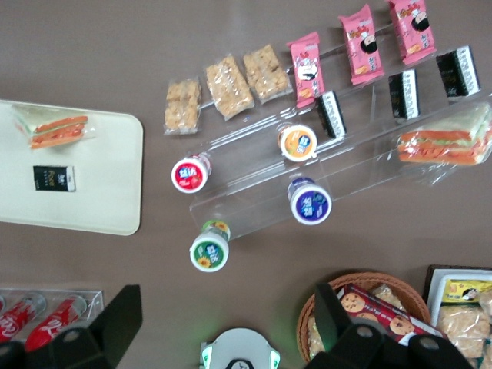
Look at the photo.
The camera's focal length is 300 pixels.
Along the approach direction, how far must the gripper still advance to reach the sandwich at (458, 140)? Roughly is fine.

0.24 m

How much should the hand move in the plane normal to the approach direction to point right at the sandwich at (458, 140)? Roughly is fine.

right: 0.28 m; up: 0.08 m

